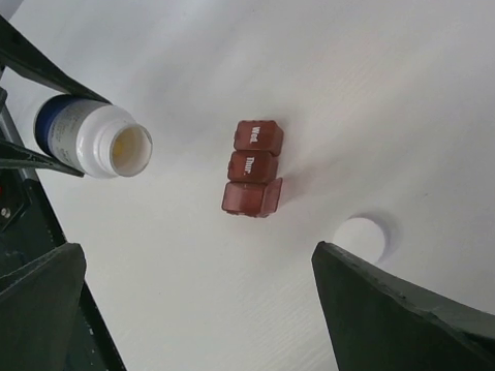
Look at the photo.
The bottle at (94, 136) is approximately 47mm in width.
